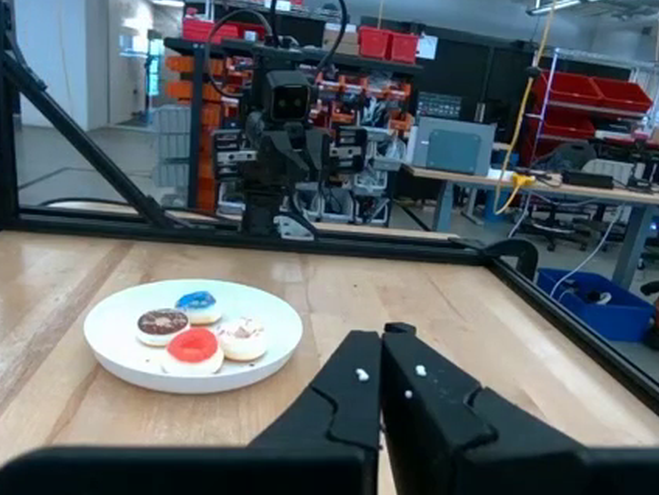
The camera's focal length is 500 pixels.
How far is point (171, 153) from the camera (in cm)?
311.6
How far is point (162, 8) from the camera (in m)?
5.014
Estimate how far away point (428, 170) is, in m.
2.262
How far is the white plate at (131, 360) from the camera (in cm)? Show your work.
Real size: about 18.6 cm
Edge pixels: (86, 336), (300, 336)
Size in pixels = 300 - 86 = 214 px
Distance from the camera = focal length * real size / size in pixels = 500 * 18.6 / 214 = 43.5 cm
